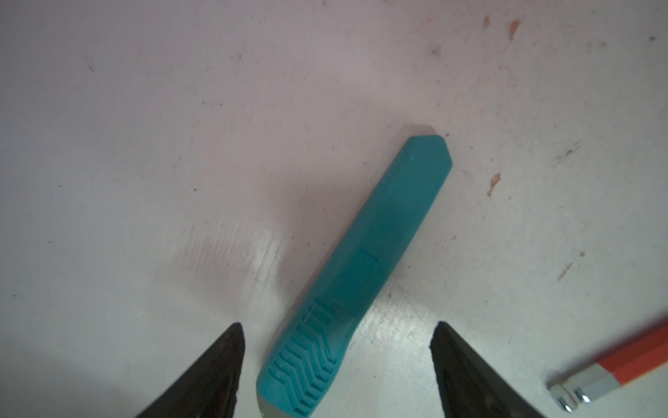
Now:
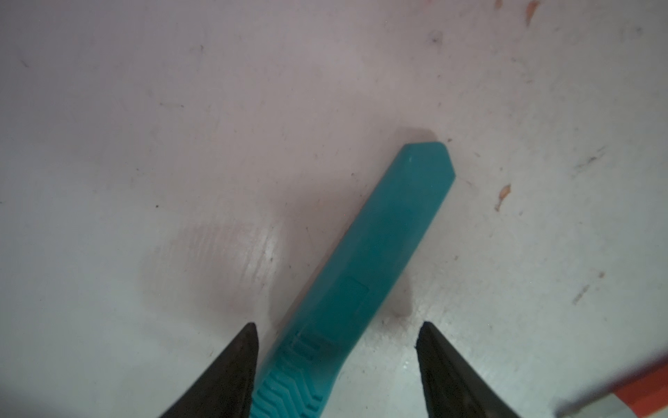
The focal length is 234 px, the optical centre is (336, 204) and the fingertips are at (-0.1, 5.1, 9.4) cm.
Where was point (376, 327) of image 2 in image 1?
[383, 299]
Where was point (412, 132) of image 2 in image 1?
[415, 128]
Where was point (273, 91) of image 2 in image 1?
[298, 92]
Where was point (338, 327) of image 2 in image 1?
[351, 295]
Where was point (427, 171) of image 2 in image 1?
[428, 161]
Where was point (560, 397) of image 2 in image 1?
[550, 368]
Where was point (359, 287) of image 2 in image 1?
[370, 259]
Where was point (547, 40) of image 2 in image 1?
[527, 53]
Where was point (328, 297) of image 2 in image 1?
[343, 268]
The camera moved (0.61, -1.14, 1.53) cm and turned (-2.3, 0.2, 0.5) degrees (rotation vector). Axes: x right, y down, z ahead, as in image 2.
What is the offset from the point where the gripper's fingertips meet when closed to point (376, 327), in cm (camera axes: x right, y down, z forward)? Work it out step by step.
Match in image 1: (383, 299)
Lens distortion: small
With the camera's turn undone = (383, 299) rotated by (2.3, -0.2, -0.5) degrees = (382, 288)
Disparity in y = 288 − 327 = -39 px
Pixels from centre = 288 − 204 = 84 px
Depth = (focal length × move down − pixels from centre × move ahead) / disparity = (234 × (-1.14) − 84 × 1.53) / (-39) = (-266.76 − 128.52) / (-39) = -395.28 / (-39) = 10.1 cm
Right of the camera ≈ 1.8 cm
Down from the camera ≈ 5.0 cm
Offset = (right, down, depth) − fingertips = (1.8, 5.0, 10.1) − (-0.1, 5.1, 9.4) = (1.9, -0.1, 0.7) cm
Would closing now pinch that exact spot? maybe
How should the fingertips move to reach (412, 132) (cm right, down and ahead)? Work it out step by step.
Match in image 1: (415, 128)
Lens distortion: small
With the camera's turn undone = (415, 128) rotated by (2.3, -0.2, -0.5) degrees = (414, 117)
Disparity in y = 117 − 132 = -15 px
Pixels from centre = 117 − 204 = -87 px
Depth = (focal length × move down − pixels from centre × move ahead) / disparity = (234 × (-1.14) − (-87) × 1.53) / (-15) = (-266.76 − (-133.11)) / (-15) = -133.65 / (-15) = 8.9 cm
Right of the camera = (x − centre x) × depth / focal length = (412 − 336) × 8.9 / 234 = 2.9 cm
Down from the camera = (y − centre y) × depth / focal length = (132 − 204) × 8.9 / 234 = -2.7 cm
Offset = (right, down, depth) − fingertips = (2.9, -2.7, 8.9) − (-0.1, 5.1, 9.4) = (3.0, -7.8, -0.5) cm
Would closing now pinch that exact spot? no
